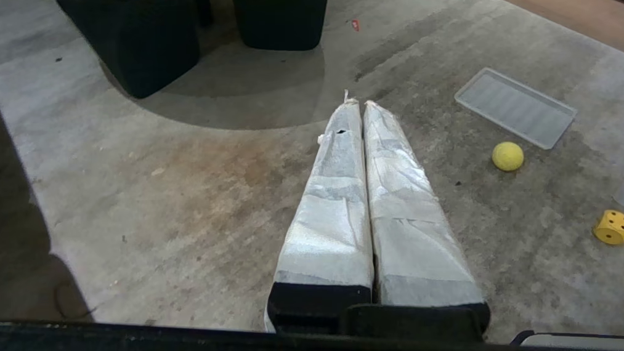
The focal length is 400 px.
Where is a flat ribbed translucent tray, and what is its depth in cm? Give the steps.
Pixel: (514, 107)
Edge pixels: (467, 83), (564, 131)
Size in the image = √((564 − 467)² + (131 − 83)²) = 108 px
Physical size ≈ 27.2 cm
Depth = focal length × physical size / size in the image = 400 × 27.2 / 108 = 100.7 cm
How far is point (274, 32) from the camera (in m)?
1.19
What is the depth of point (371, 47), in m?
1.24
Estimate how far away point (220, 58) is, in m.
1.21
